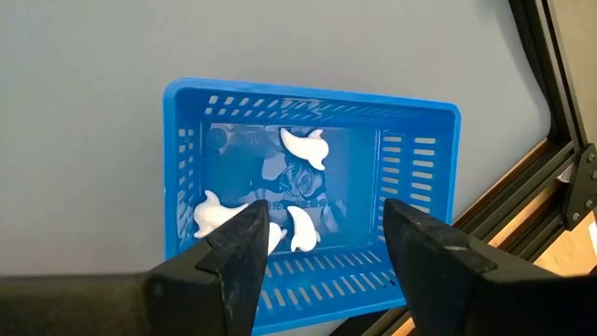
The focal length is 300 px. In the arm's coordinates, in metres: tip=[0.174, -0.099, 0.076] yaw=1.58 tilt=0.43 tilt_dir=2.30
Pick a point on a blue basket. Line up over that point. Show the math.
Blue basket: pixel (421, 159)
Where the gripper would land: (268, 184)
Offset right in the picture ≈ 0.090 m
Offset up in the picture ≈ 0.016 m
Picture right, in the arm's axes = (cos(yaw), sin(yaw)) = (cos(1.58), sin(1.58)) = (-0.009, 1.000)
Picture up, in the arm's axes = (-sin(yaw), cos(yaw)) = (-1.000, -0.009)
Move = offset right × picture right + offset up × picture up = 0.090 × (-0.009, 1.000) + 0.016 × (-1.000, -0.009) = (-0.017, 0.090) m
Target = tip + move = (0.174, -0.099) + (-0.017, 0.090) = (0.157, -0.009) m
Distance to move = √((-0.017)² + 0.090²) = 0.092 m
Already lined up (within 0.02 m)? 0.092 ≥ 0.02, so no
